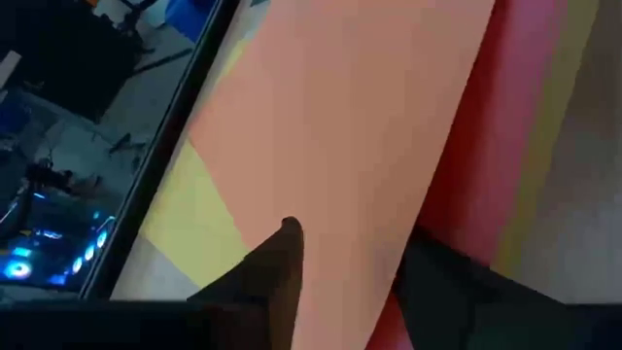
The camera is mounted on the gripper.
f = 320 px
Prompt: Who is nearer to the camera, the point at <174, 307> or the point at <220, 229>? Answer in a sentence.
Response: Between the point at <220, 229> and the point at <174, 307>, the nearer to the camera turns out to be the point at <174, 307>.

Prompt: Who is nearer to the camera, the point at <148, 119> or the point at <327, 124>? Answer in a sentence.
Response: Between the point at <327, 124> and the point at <148, 119>, the nearer to the camera turns out to be the point at <327, 124>.

Prompt: Who is nearer to the camera, the point at <216, 215> or the point at <285, 29>? Answer in a sentence.
Response: Between the point at <285, 29> and the point at <216, 215>, the nearer to the camera turns out to be the point at <216, 215>.

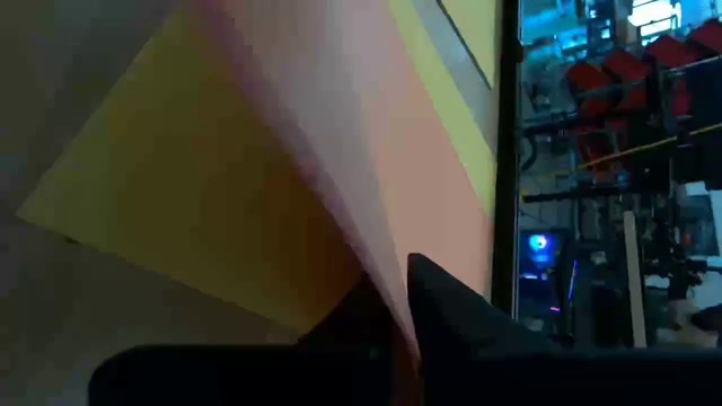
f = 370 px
Prompt: Who is nearer to the camera, the point at <557, 256> or the point at <159, 132>? Answer in a sentence.
Response: Between the point at <159, 132> and the point at <557, 256>, the nearer to the camera turns out to be the point at <159, 132>.

Prompt: Who is nearer to the camera, the point at <82, 256> or the point at <674, 114>? Answer in a sentence.
Response: Between the point at <674, 114> and the point at <82, 256>, the nearer to the camera turns out to be the point at <82, 256>.

Prompt: Who is nearer to the camera, the point at <156, 116> or the point at <401, 224>? Answer in a sentence.
Response: Between the point at <401, 224> and the point at <156, 116>, the nearer to the camera turns out to be the point at <156, 116>.

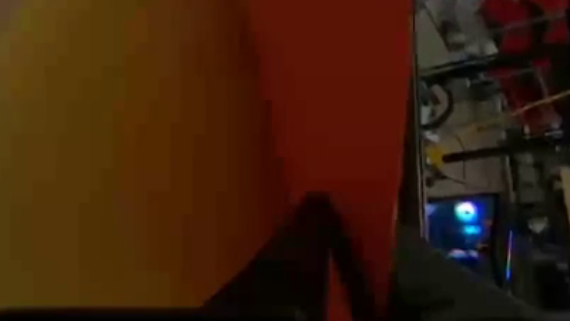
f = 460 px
Prompt: Who is nearer to the camera, the point at <496, 263> or the point at <57, 243>? Answer in a sentence.
Response: Between the point at <57, 243> and the point at <496, 263>, the nearer to the camera turns out to be the point at <57, 243>.

Prompt: Who is nearer to the camera, the point at <519, 166> or the point at <124, 257>? Answer in a sentence.
Response: Between the point at <124, 257> and the point at <519, 166>, the nearer to the camera turns out to be the point at <124, 257>.

Prompt: Who is nearer to the camera, the point at <47, 140> or the point at <346, 298>? Answer in a sentence.
Response: Between the point at <346, 298> and the point at <47, 140>, the nearer to the camera turns out to be the point at <346, 298>.

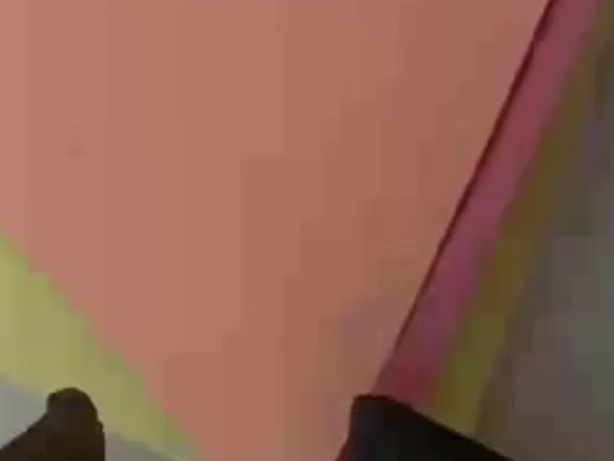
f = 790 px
Prompt: Who is nearer to the camera, the point at <54, 364> or the point at <517, 437>? Answer in a sentence.
Response: Between the point at <517, 437> and the point at <54, 364>, the nearer to the camera turns out to be the point at <517, 437>.

Prompt: Who is nearer to the camera, the point at <532, 223> or the point at <20, 215>? Answer in a sentence.
Response: Between the point at <20, 215> and the point at <532, 223>, the nearer to the camera turns out to be the point at <532, 223>.

